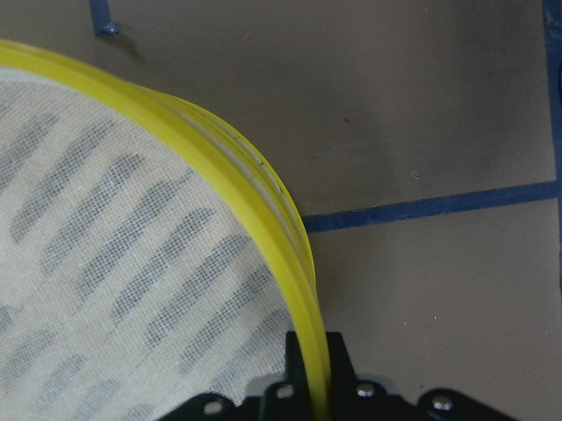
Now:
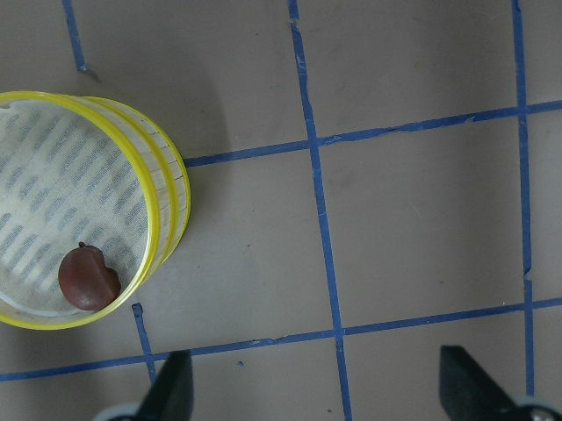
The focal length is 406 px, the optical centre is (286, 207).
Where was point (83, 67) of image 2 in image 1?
[109, 28]
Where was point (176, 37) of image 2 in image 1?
out of view
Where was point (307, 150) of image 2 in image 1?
[552, 200]
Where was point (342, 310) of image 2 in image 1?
out of view
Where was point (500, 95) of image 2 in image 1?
out of view
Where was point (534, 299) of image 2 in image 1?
out of view
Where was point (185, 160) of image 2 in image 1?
[307, 218]
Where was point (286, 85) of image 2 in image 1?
[521, 72]
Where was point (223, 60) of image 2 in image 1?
[397, 20]
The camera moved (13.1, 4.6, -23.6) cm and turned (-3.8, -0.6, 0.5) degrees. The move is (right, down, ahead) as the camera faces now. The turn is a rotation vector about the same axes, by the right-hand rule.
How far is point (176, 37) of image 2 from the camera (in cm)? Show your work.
Match in image 1: out of view, so can't triangulate
Depth by eye: about 44.3 cm
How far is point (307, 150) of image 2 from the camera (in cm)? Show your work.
Match in image 1: (552, 200)
Lens distortion: small
Without the rotation = (552, 200) rotated by (3.8, 0.6, -0.5) degrees = (559, 170)
Disparity in x = 559 - 307 = 252 px
Pixels from centre = 559 - 286 = 273 px
Depth = (focal length * move right - pixels from centre * move ahead) / disparity = (406 * 13.1 - 273 * (-23.6)) / 252 = (5318.6 - (-6442.8)) / 252 = 11761.4 / 252 = 46.7 cm
